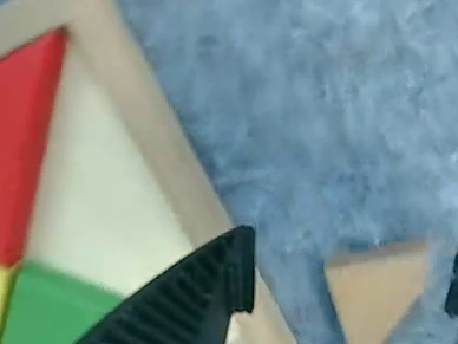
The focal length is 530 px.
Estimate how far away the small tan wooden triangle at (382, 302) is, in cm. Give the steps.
Real span ≈ 2.5 cm
Opposite edges: (336, 314), (422, 292)
Span in pixels = √((422 - 336)² + (314 - 292)²) = 89 px
Depth = focal length · real span / span in pixels = 530 · 2.5 / 89 = 14.9 cm
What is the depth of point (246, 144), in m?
0.14
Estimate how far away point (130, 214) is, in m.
0.15
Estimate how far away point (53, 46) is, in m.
0.13
